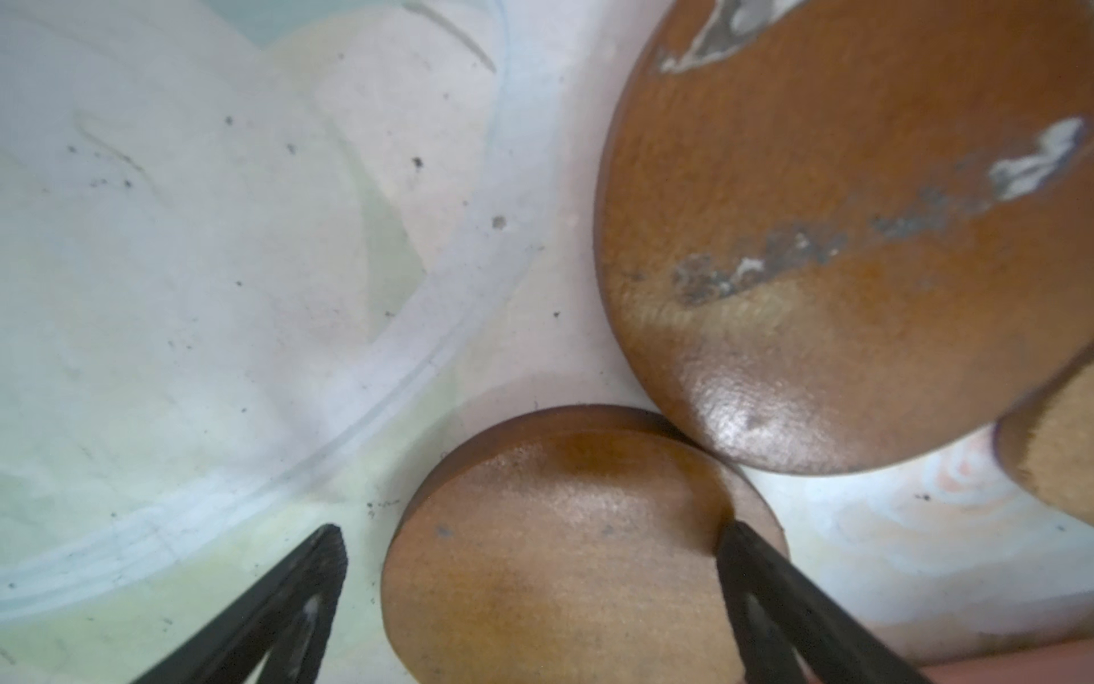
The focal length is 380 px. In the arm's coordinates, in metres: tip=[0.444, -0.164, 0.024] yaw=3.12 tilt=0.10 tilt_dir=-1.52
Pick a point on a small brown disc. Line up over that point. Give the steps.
Small brown disc: at (552, 578)
Going straight down, the gripper lands at: (535, 543)
Offset right in the image ≈ 0.004 m
Offset up in the image ≈ -0.011 m
Image right, in the arm's axes = (cos(yaw), sin(yaw)) = (cos(3.12), sin(3.12)) = (-1.000, 0.022)
Image up, in the arm's axes = (-sin(yaw), cos(yaw)) = (-0.022, -1.000)
Move = offset right * image right + offset up * image up = 0.004 * (-1.000, 0.022) + (-0.011) * (-0.022, -1.000) = (-0.004, 0.011) m
New position = tip + move = (0.444, -0.164) + (-0.004, 0.011) = (0.440, -0.153) m
Length of the move = sqrt((-0.004)^2 + 0.011^2) = 0.012 m
Already lined up (within 0.02 m)? 0.012 < 0.02, so yes
